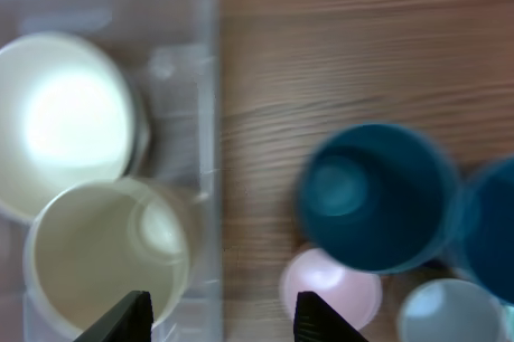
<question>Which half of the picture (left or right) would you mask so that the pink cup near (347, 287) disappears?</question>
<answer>Right.</answer>
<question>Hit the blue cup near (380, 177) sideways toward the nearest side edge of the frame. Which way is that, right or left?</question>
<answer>Right.</answer>
